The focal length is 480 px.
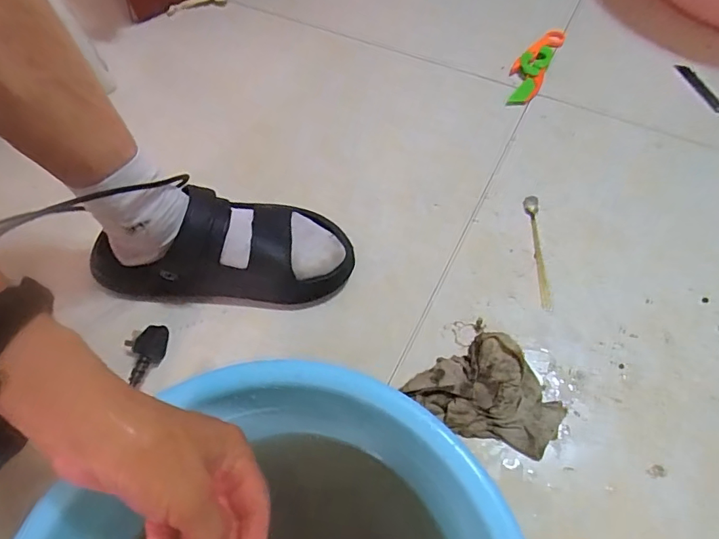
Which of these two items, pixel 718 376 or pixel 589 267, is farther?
pixel 589 267

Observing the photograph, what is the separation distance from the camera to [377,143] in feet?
2.167

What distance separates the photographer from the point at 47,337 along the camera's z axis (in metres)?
0.262

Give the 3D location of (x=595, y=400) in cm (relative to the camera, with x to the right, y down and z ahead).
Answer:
(23.3, 12.9, 47.6)

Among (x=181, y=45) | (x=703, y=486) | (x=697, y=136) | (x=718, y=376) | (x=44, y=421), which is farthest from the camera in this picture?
(x=181, y=45)

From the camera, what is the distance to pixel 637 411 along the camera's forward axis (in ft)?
1.537

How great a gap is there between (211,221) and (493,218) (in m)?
0.331

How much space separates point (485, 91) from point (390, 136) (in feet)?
0.550

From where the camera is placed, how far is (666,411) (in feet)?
1.532

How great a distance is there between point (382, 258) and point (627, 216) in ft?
0.971

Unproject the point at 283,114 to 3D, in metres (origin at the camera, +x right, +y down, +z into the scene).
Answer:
(-0.110, -0.223, 0.696)

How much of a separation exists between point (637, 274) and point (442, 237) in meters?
0.219

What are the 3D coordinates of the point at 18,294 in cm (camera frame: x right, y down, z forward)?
(-19.9, 1.4, 28.4)

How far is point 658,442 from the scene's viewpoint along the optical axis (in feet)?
1.481

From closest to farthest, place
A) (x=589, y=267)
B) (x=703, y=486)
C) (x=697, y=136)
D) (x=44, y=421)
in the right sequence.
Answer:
(x=44, y=421), (x=703, y=486), (x=589, y=267), (x=697, y=136)

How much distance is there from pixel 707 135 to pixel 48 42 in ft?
2.401

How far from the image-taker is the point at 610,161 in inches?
24.16

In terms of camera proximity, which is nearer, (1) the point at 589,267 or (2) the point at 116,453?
(2) the point at 116,453

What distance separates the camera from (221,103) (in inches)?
27.72

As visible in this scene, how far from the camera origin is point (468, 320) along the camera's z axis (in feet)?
1.736

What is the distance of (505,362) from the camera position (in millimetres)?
489

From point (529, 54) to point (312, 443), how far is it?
2.045 feet

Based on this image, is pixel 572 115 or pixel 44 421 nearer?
pixel 44 421
